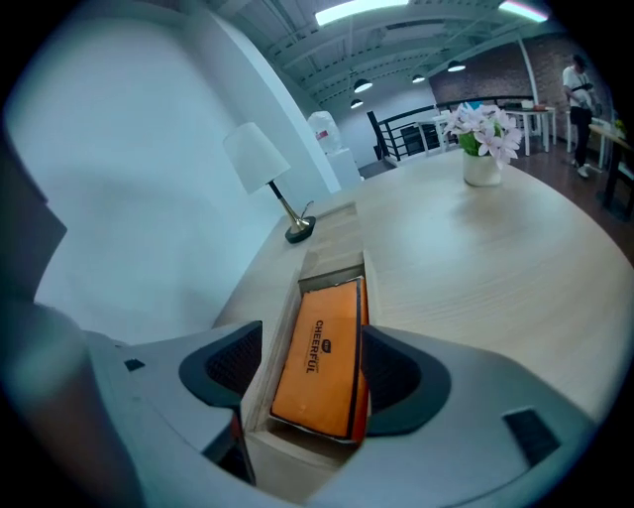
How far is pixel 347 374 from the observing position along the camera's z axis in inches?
3.95

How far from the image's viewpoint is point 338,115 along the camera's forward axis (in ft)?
12.778

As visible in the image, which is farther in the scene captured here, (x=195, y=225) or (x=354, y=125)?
(x=354, y=125)

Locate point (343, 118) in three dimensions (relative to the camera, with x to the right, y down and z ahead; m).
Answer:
(0.898, -4.385, 3.911)

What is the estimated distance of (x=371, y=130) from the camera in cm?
388.5

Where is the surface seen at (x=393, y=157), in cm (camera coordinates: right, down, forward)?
(182.2, -222.1, 292.9)

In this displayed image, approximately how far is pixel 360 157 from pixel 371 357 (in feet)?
18.622

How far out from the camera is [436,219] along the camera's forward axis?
0.869ft

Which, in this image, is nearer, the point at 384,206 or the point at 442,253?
the point at 442,253

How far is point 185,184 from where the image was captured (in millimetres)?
402

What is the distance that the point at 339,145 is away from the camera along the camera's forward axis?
4.601 feet

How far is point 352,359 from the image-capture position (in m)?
0.108

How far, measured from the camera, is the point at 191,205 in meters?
0.416

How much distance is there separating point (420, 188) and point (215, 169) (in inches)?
30.51

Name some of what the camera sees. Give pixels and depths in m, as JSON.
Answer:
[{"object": "white-shaded lamp", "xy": [263, 159], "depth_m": 0.353}, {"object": "long wooden container", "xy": [332, 244], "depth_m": 0.260}, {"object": "orange tissue pack", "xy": [322, 362], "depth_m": 0.116}]

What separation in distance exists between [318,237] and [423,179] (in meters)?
0.418

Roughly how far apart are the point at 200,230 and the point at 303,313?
1.585 feet

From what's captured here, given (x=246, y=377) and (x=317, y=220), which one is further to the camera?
(x=317, y=220)
